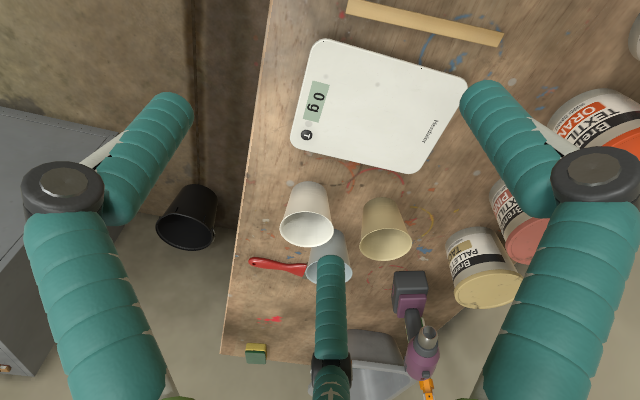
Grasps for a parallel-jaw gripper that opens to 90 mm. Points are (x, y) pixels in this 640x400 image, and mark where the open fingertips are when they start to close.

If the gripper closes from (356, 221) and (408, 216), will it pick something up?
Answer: Yes

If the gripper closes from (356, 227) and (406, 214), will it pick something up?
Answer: Yes

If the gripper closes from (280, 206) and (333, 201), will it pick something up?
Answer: Yes

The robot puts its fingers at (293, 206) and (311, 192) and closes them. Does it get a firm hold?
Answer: No

